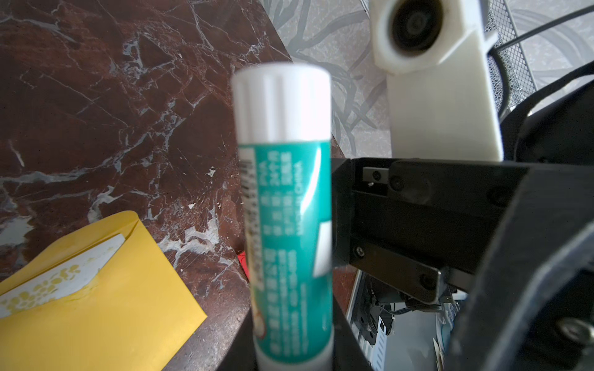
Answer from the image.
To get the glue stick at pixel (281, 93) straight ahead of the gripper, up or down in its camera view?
Go up to aim at the glue stick at pixel (281, 93).
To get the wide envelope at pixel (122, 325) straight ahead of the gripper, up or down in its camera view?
Go down to aim at the wide envelope at pixel (122, 325).
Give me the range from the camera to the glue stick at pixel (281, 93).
About 1.7 inches.
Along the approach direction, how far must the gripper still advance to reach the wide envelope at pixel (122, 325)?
Still 1.4 inches.
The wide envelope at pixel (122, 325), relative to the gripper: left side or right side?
Pretty sure it's left.
